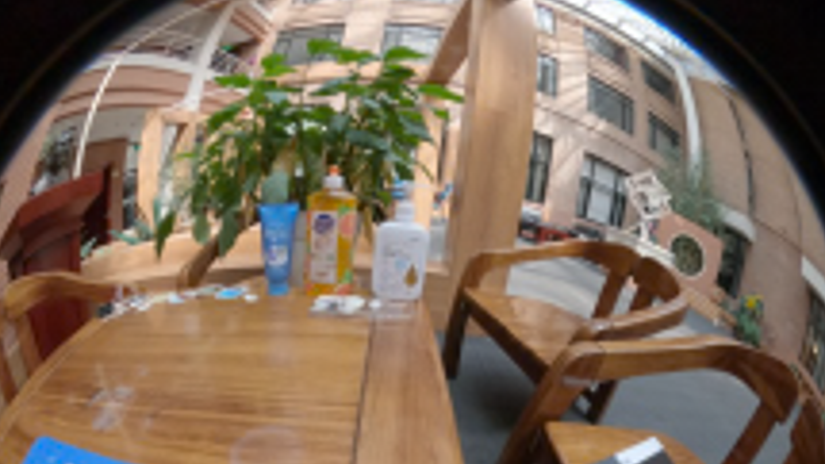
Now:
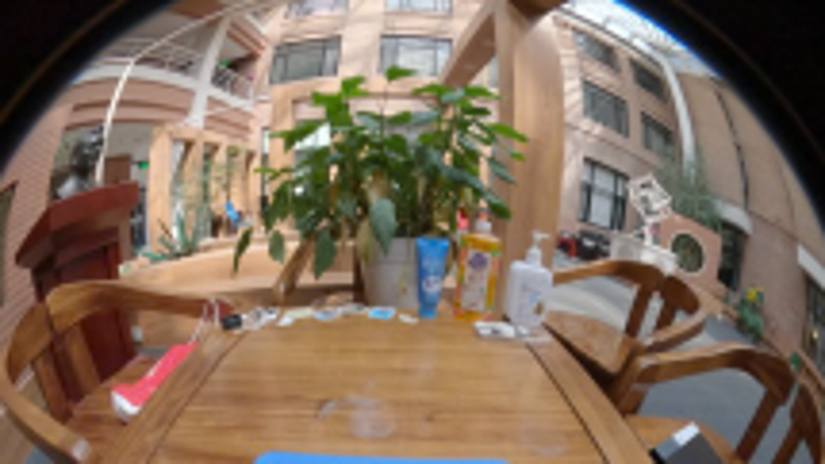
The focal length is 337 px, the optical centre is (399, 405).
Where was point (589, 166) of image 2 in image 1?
[589, 162]
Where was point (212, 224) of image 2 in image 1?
hidden
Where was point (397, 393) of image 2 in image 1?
[154, 382]
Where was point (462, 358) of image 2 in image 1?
[261, 340]
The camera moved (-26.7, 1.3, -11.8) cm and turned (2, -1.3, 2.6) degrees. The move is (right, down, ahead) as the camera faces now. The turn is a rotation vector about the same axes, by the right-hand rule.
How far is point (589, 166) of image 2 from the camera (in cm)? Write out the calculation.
Same point in image 1: (589, 162)
Lens distortion: too large to triangulate
Estimated depth ≈ 505.2 cm
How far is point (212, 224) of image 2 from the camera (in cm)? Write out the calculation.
Same point in image 1: hidden, so can't triangulate
Estimated depth ≈ 479.6 cm
